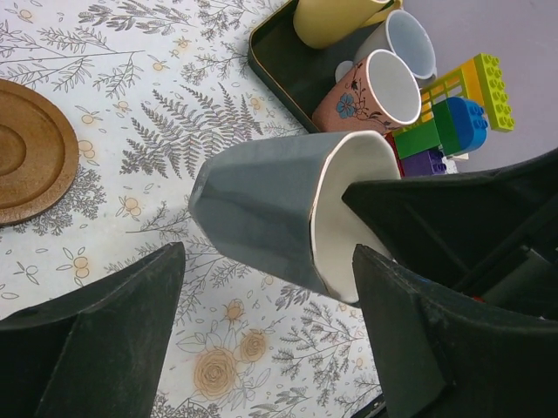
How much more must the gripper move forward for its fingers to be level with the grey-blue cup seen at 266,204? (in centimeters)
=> 1.9 cm.
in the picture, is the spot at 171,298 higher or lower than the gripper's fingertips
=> Lower.
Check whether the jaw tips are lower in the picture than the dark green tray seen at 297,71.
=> Yes.
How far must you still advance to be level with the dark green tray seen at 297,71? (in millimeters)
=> 319 mm.
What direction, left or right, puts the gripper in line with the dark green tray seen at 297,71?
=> Right.
